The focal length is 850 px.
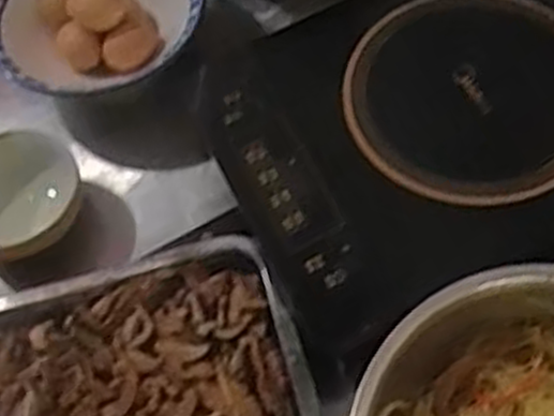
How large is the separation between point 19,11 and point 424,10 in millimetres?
362

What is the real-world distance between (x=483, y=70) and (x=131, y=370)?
36.7 cm

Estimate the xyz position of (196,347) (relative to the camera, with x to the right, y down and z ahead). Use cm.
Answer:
(-5.8, 10.1, 62.7)

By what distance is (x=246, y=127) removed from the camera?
2.288 ft

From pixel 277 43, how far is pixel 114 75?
0.152 meters

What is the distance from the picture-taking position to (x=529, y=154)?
2.166ft

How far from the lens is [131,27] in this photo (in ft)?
2.466

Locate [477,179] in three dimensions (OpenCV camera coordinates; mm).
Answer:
(156, -22, 658)

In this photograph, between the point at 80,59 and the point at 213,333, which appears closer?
the point at 213,333

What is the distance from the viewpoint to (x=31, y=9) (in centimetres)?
77.1

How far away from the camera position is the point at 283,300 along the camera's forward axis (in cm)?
64.1

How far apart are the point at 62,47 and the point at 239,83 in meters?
0.169

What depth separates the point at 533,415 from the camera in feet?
1.810

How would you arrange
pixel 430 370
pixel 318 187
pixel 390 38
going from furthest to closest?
1. pixel 390 38
2. pixel 318 187
3. pixel 430 370

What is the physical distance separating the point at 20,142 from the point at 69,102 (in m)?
0.068

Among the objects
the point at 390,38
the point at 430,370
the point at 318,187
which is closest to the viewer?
the point at 430,370

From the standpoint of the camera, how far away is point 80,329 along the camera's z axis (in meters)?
0.653

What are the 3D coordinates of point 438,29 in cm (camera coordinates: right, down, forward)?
(13.9, -15.4, 72.4)

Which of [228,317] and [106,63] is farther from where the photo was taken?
[106,63]

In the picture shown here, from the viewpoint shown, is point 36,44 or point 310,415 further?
point 36,44

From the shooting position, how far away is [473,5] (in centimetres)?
72.4

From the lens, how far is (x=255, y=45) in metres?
0.742

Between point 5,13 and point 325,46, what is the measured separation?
285 mm
